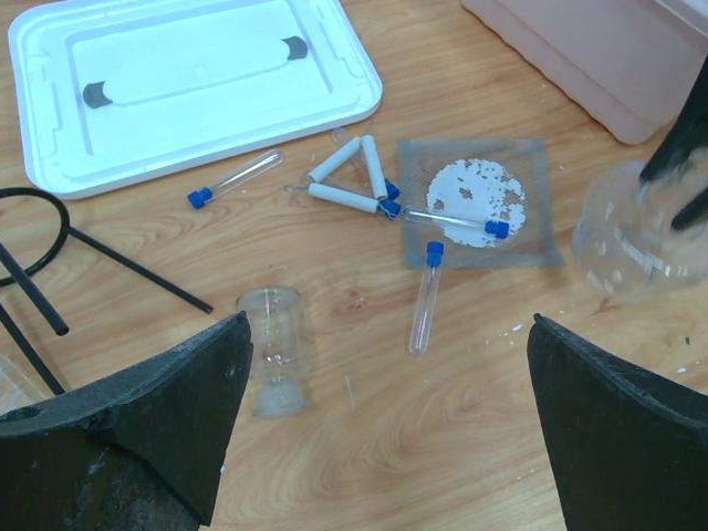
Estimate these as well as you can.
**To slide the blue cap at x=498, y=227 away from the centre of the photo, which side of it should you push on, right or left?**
Left.

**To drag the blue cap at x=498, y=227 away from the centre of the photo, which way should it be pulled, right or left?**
Right.

